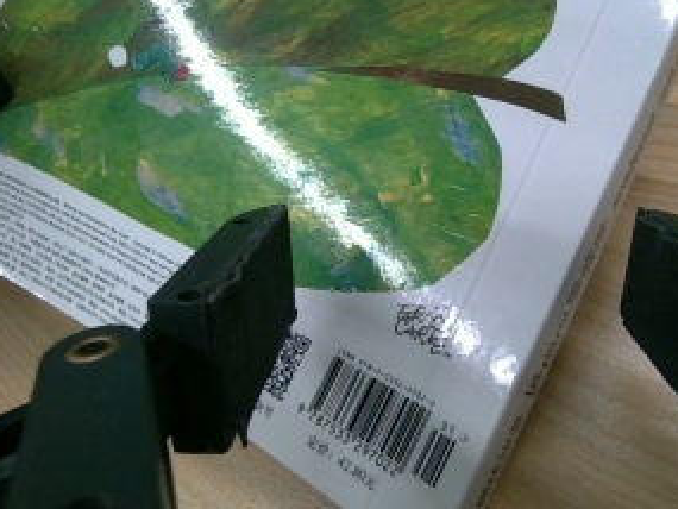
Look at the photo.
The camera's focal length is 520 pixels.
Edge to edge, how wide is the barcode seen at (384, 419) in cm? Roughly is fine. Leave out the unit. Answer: 1
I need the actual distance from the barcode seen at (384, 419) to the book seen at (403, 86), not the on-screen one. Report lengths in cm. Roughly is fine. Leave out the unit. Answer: 7
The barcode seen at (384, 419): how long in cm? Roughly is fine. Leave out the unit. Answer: 2
